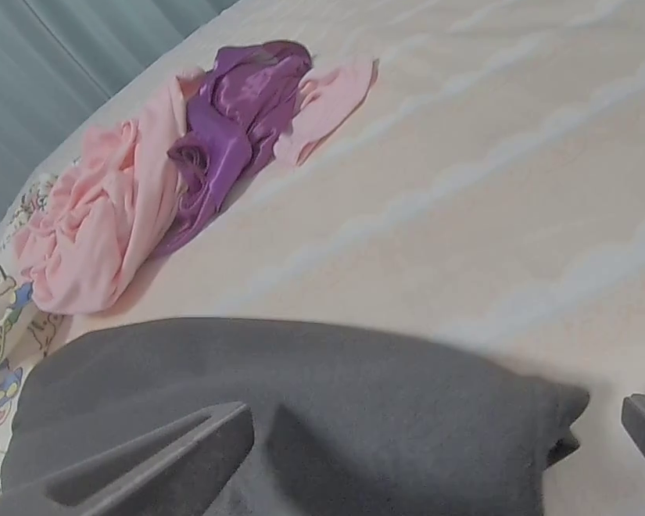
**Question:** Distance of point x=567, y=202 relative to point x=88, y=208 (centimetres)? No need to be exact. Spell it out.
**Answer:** Thirty-five centimetres

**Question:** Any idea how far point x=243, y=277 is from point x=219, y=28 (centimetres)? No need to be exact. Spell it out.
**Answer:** Eighty-seven centimetres

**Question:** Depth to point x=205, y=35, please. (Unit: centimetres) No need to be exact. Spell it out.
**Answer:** Ninety-four centimetres

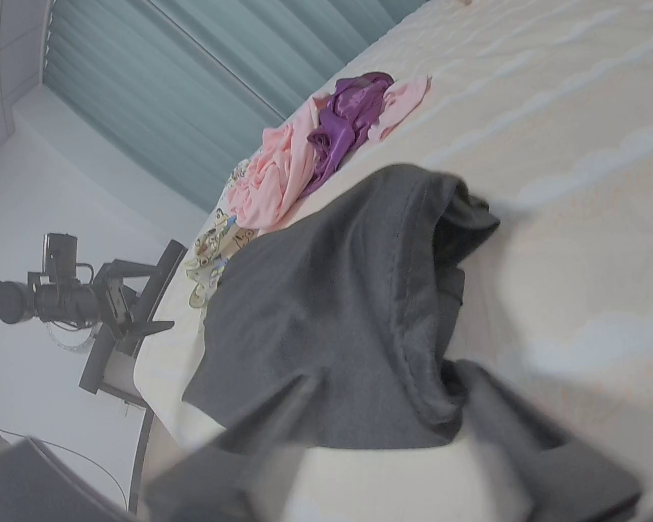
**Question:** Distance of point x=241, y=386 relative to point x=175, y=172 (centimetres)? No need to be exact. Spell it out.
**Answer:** Two hundred eighty-four centimetres

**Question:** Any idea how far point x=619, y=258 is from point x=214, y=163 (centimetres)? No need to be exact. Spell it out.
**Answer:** Two hundred sixty centimetres

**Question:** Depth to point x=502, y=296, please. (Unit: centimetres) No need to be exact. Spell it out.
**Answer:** Nine centimetres

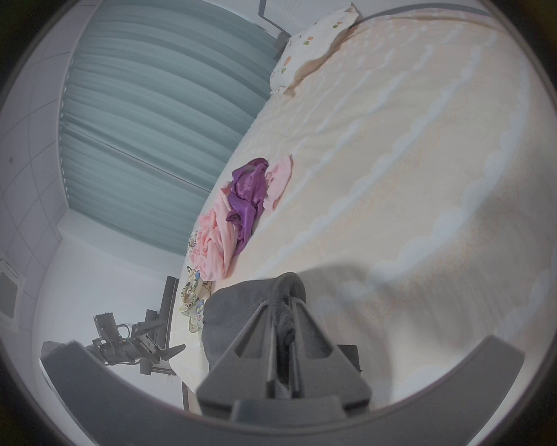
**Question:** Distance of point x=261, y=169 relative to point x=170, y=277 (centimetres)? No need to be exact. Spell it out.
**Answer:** Two hundred eighty-six centimetres

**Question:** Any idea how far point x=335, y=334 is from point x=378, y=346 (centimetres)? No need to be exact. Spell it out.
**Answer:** Four centimetres

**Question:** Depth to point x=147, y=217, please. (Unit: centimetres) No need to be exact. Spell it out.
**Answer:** One hundred eighty-one centimetres

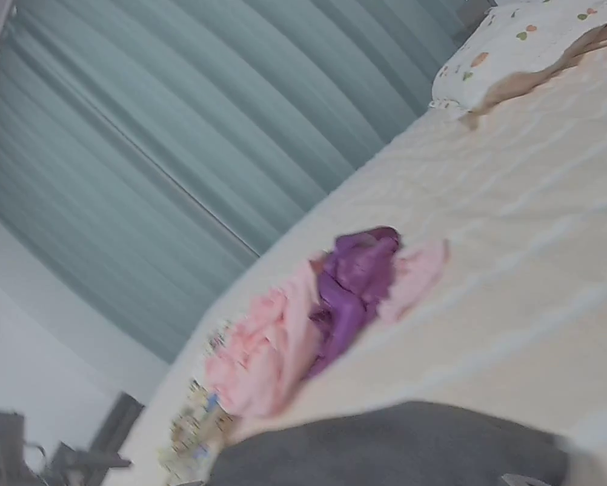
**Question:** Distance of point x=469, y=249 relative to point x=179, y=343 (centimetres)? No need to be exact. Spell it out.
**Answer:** Two hundred seventy-five centimetres

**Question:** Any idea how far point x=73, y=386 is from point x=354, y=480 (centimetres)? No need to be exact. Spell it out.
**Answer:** Three hundred eight centimetres

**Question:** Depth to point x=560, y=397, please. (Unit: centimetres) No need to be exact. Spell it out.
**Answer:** Eleven centimetres

